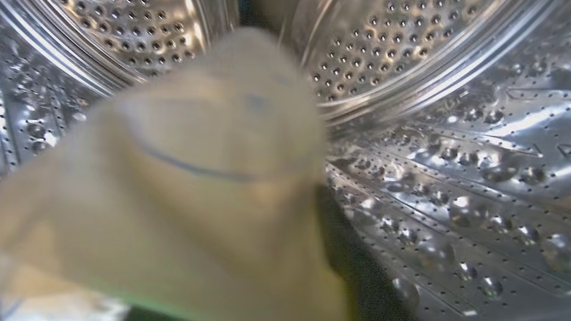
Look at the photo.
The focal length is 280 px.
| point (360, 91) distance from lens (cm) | 28.5 |
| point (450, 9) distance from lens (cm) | 22.9 |
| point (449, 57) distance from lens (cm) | 24.7 |
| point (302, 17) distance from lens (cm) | 23.8 |
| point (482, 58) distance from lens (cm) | 23.6 |
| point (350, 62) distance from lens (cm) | 27.0 |
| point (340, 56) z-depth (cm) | 26.7 |
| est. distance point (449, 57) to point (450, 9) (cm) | 3.9 |
